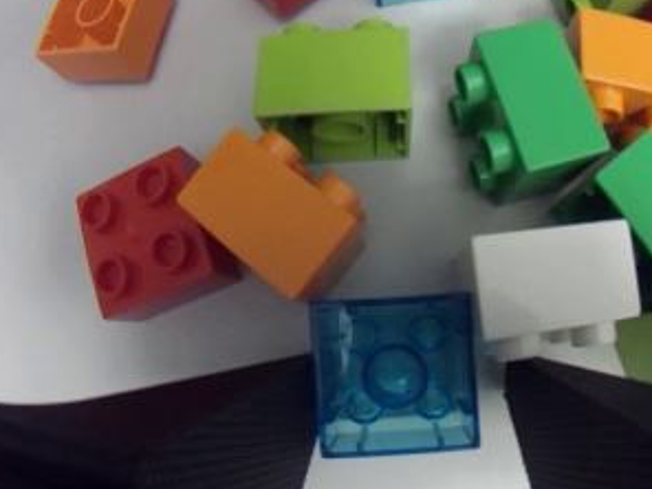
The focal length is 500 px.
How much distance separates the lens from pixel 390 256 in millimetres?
119

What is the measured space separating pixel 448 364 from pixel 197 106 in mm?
94

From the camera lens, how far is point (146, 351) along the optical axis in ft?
0.411

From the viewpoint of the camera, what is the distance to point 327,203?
0.300 feet

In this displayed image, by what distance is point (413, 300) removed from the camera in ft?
0.311

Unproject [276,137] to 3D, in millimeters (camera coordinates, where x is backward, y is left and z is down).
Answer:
(-98, 10, -21)

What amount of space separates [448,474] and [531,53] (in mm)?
98

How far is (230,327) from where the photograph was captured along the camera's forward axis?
0.123 metres

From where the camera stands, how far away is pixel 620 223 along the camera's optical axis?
82mm

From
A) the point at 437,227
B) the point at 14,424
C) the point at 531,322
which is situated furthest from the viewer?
the point at 437,227

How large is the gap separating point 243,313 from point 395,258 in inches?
1.57

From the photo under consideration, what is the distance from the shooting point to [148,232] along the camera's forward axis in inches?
4.31

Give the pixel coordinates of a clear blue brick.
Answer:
[397,373]

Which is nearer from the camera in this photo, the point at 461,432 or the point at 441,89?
the point at 461,432

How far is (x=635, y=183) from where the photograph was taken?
0.274 feet

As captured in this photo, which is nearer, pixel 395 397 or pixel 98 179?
pixel 395 397

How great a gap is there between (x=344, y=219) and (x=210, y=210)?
2.6 cm

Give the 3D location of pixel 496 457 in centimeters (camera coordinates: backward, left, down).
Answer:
(-10.8, -3.9, 5.2)
